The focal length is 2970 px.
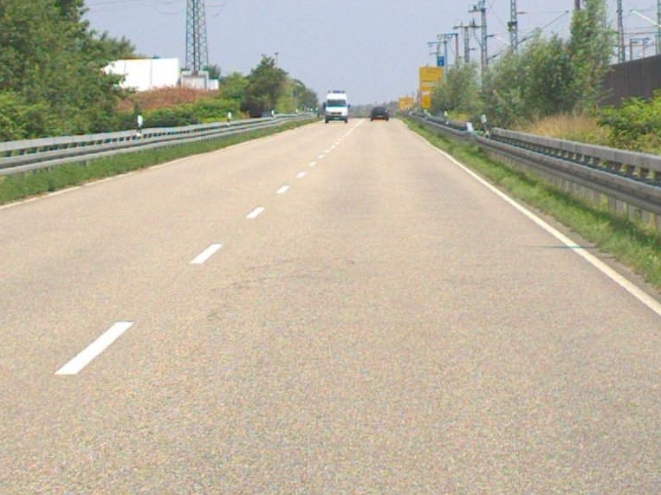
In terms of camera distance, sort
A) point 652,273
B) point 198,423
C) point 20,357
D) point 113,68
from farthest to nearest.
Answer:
1. point 113,68
2. point 652,273
3. point 20,357
4. point 198,423

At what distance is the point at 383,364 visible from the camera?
17.2 m

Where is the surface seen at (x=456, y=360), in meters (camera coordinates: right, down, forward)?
(0.74, 0.66, 17.57)

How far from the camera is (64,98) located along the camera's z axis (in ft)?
243

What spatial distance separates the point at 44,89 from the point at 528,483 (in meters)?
63.5

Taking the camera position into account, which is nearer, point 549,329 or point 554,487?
point 554,487

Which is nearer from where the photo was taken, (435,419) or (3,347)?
(435,419)

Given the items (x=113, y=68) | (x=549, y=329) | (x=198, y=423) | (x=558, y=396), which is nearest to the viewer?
(x=198, y=423)

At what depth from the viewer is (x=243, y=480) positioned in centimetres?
1201

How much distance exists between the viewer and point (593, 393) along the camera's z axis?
1572 cm

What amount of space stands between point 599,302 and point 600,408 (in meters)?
7.55

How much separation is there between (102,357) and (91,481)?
5.72 metres

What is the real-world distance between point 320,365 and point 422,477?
16.6 feet

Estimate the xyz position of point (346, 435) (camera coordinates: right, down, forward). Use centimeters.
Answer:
(7, 86, 1365)

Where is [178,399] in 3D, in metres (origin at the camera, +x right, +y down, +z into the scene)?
(-0.77, 0.76, 15.11)

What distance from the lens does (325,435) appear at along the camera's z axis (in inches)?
537

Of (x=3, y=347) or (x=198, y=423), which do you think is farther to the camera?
(x=3, y=347)

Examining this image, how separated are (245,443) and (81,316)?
789 centimetres

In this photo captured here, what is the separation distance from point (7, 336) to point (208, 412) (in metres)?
4.94

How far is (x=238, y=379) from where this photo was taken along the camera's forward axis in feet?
53.3

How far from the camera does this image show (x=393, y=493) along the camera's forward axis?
454 inches

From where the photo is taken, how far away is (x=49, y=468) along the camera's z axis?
12.4 m

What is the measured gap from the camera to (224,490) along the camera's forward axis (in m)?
11.6
